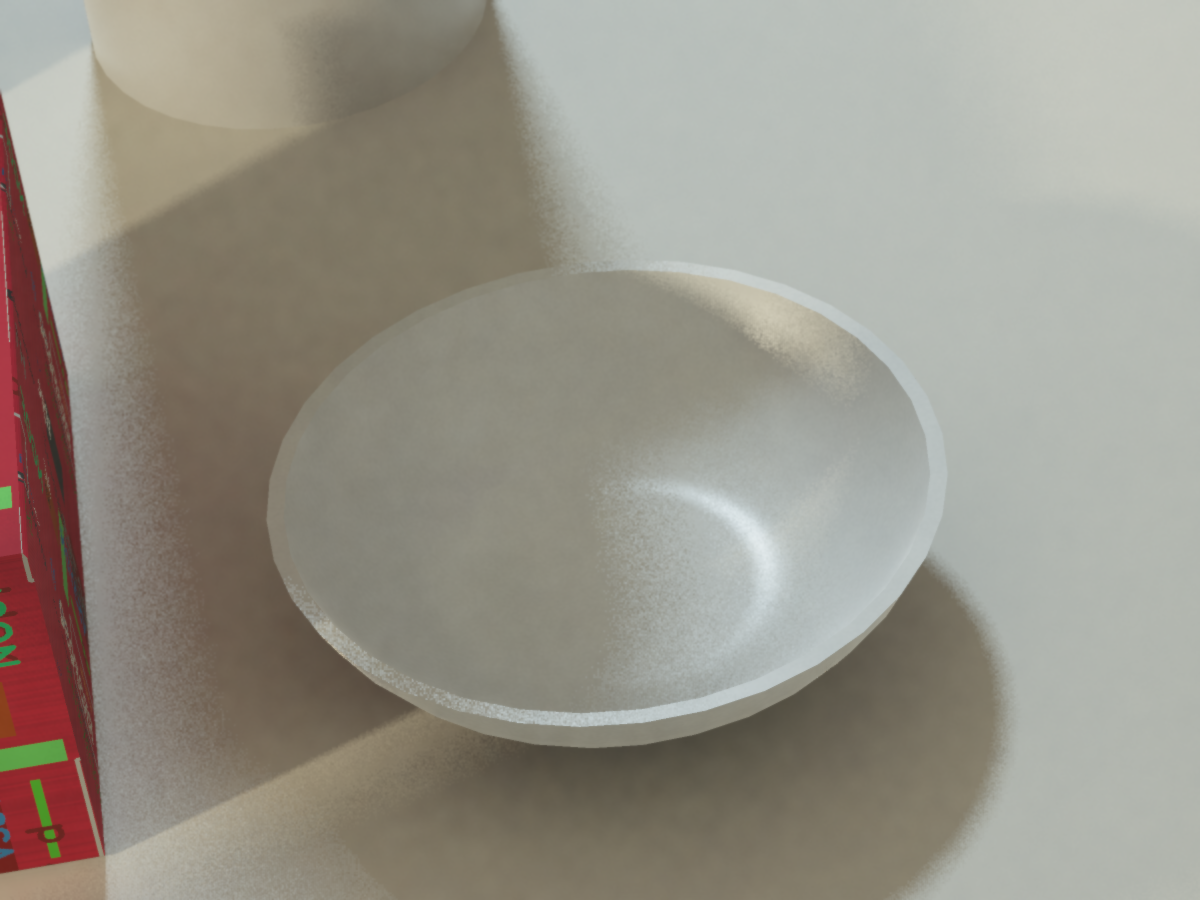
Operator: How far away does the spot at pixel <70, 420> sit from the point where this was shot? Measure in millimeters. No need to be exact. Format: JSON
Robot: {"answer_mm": 690}
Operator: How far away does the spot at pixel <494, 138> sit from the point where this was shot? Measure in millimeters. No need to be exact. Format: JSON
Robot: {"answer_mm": 749}
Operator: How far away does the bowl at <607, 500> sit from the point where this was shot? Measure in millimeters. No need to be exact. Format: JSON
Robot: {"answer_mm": 659}
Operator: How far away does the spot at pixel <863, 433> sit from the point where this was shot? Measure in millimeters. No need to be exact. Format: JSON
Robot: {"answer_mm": 645}
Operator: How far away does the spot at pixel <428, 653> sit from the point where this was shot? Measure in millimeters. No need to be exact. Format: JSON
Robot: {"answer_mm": 629}
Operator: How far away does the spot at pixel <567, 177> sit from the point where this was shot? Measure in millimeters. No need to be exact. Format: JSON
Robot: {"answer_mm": 738}
